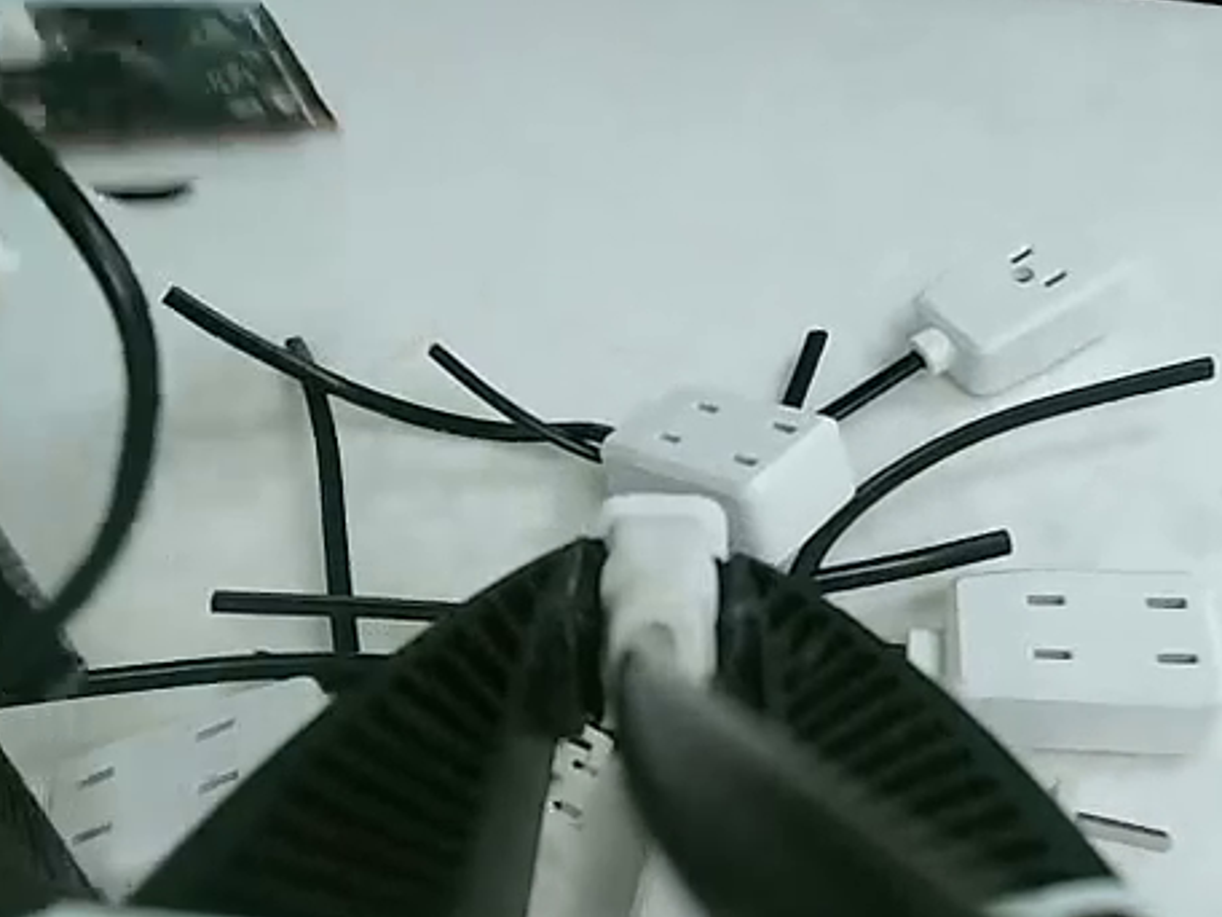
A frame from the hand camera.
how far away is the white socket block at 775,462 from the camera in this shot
246mm
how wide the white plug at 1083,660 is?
33mm
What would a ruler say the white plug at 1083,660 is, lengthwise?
46mm
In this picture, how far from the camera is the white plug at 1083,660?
227mm
